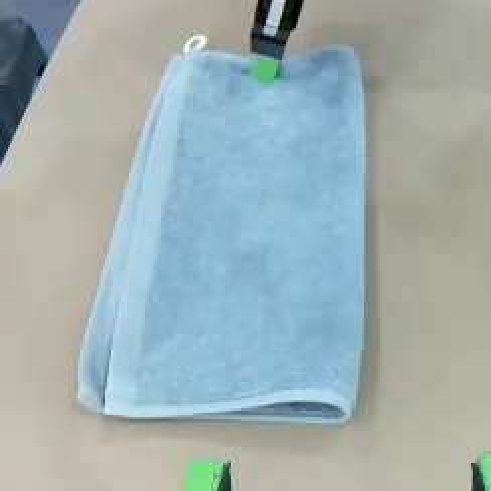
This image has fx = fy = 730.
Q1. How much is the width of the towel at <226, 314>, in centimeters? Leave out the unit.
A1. 17.9

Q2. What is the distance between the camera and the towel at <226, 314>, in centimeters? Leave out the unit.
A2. 47.6

